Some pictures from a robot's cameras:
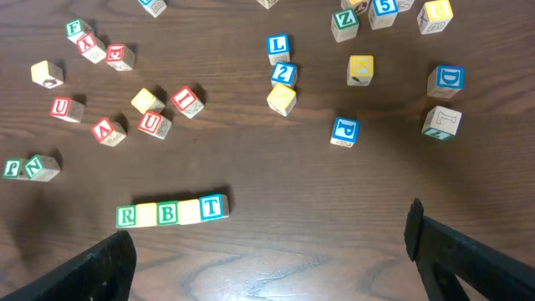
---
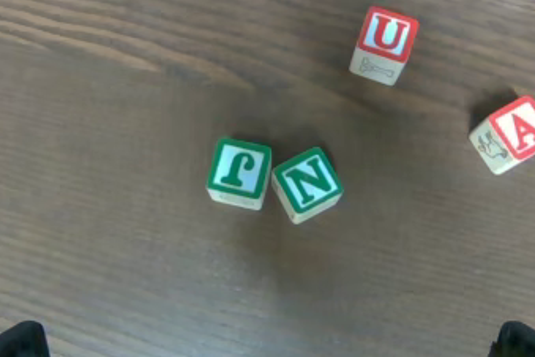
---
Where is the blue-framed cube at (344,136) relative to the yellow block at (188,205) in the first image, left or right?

right

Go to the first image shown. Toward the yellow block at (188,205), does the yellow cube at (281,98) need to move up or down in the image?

down

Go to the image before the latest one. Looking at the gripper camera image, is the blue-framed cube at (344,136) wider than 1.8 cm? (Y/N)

Y

